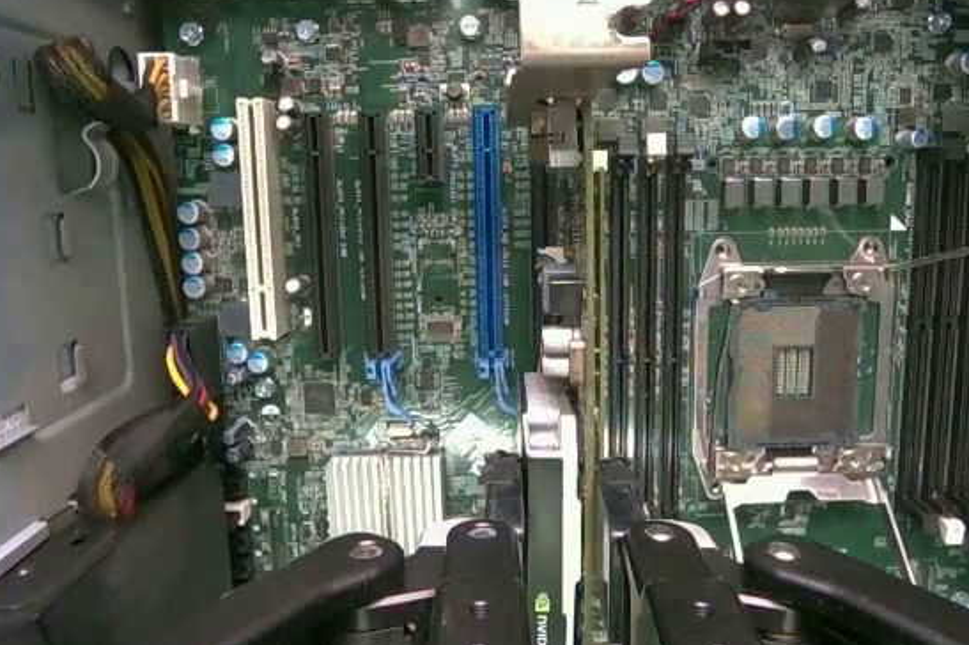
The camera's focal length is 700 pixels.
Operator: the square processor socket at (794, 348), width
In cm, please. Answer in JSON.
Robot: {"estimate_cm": 4.8}
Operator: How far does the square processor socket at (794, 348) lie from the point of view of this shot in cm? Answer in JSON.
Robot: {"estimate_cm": 26.7}
